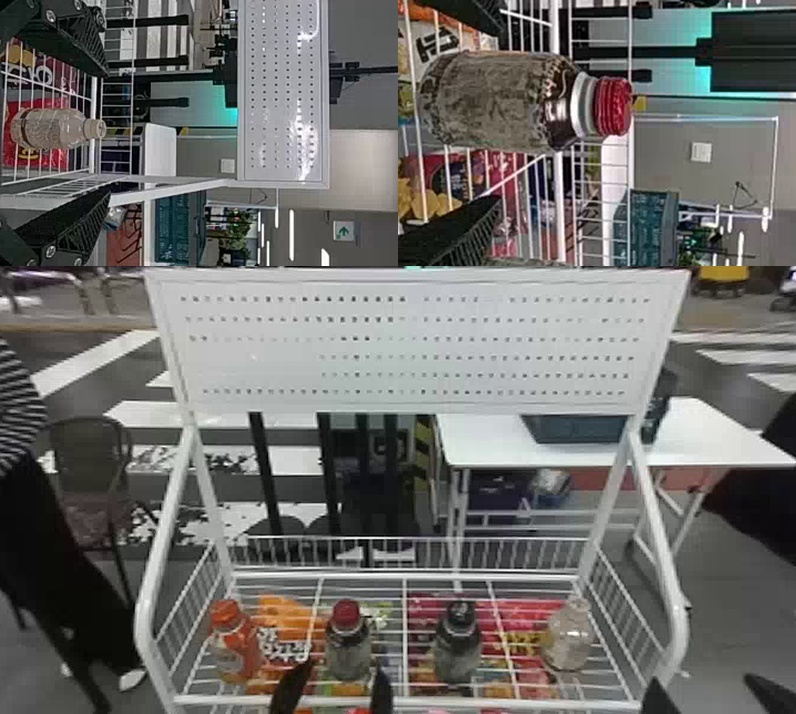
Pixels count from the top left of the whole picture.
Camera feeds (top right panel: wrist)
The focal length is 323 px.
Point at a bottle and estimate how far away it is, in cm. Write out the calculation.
Location: (500, 100)
Opposite edges: (418, 93), (630, 109)
Apparent size = √((630 − 418)² + (109 − 93)²) = 213 px
Physical size ≈ 13.4 cm
Depth = focal length × physical size ÷ apparent size = 323 × 13.4 ÷ 213 = 20.3 cm
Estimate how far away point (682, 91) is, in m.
2.074
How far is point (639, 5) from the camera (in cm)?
155.2
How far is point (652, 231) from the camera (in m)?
1.369
